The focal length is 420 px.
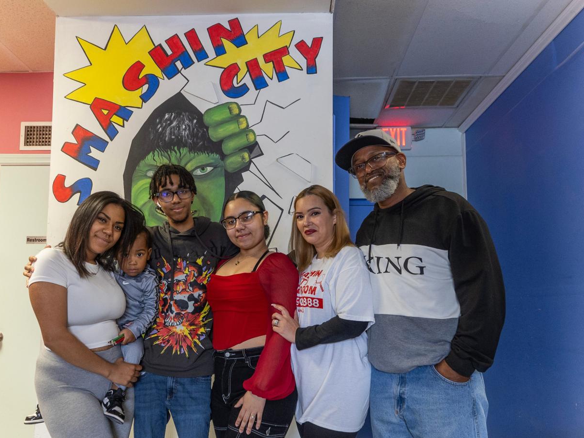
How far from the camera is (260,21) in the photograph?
2.59 metres

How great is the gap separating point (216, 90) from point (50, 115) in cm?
197

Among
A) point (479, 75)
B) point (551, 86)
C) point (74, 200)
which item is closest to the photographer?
point (74, 200)

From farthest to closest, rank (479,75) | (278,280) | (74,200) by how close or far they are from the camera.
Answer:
(479,75) → (74,200) → (278,280)

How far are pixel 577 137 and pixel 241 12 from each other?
2340 mm

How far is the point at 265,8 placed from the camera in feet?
8.31

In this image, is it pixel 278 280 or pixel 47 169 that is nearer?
pixel 278 280

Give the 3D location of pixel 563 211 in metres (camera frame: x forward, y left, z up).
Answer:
(2.93, -1.89, 0.06)

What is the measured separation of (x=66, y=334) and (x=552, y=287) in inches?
122

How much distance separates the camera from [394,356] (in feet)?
5.26

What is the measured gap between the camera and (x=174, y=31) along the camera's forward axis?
8.56 ft

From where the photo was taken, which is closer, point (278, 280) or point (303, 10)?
point (278, 280)

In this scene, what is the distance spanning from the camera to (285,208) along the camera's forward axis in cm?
248

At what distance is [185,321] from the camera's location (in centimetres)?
187

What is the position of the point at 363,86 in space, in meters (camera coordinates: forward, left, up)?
(4.13, -0.70, 1.31)

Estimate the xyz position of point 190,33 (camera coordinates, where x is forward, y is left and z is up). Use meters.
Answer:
(2.60, 0.64, 1.16)

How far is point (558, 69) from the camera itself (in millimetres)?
3061

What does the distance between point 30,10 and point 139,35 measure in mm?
935

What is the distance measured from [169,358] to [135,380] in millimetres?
162

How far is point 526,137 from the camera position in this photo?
350cm

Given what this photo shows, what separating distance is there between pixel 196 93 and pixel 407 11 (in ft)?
5.32

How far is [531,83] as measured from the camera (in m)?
3.48

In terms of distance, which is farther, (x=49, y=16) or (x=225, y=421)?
(x=49, y=16)
